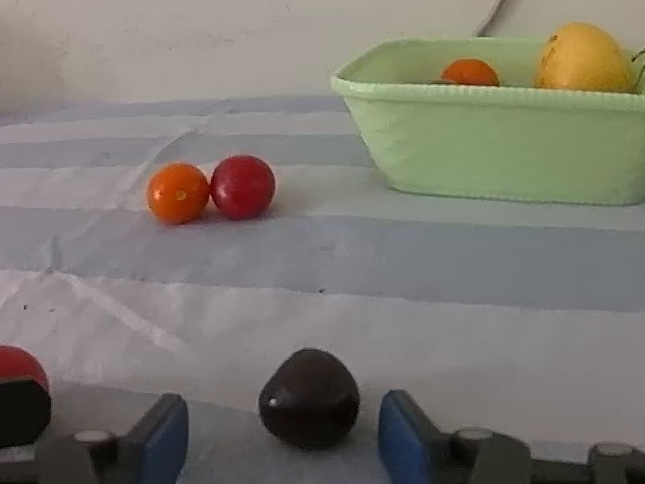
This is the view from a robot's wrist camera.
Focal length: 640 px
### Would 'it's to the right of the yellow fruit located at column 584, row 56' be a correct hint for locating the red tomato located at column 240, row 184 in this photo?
No.

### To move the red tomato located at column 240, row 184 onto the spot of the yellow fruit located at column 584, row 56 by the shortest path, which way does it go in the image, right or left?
Right.

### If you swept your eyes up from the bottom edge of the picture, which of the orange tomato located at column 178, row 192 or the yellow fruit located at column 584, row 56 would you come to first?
The orange tomato.

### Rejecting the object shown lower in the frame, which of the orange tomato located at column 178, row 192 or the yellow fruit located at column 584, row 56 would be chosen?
The yellow fruit.

